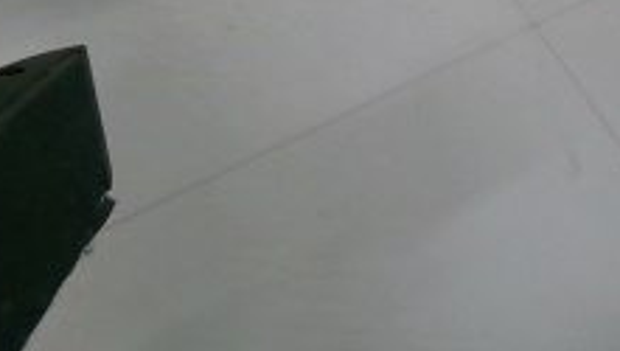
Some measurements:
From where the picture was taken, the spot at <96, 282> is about 16.7 centimetres away.
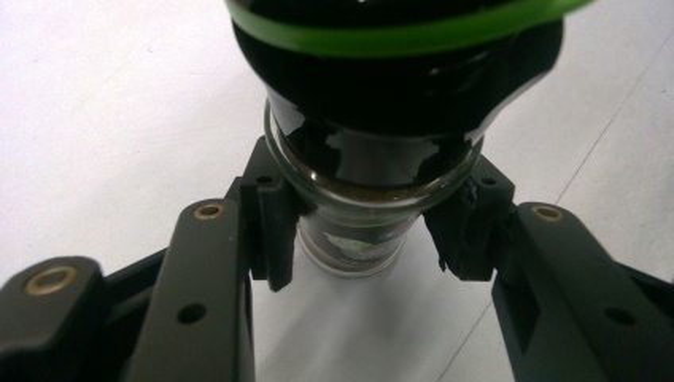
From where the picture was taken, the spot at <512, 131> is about 15.6 centimetres away.
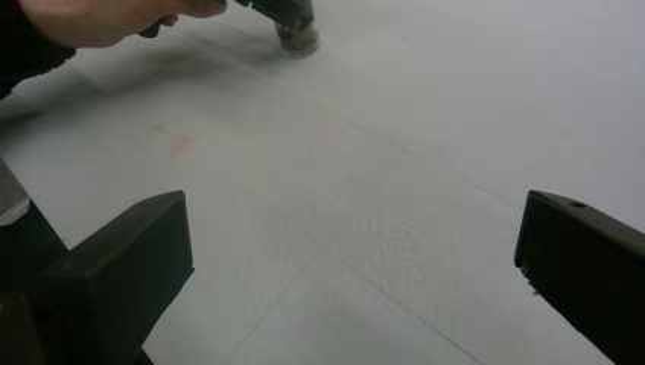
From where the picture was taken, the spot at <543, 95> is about 24.9 centimetres away.
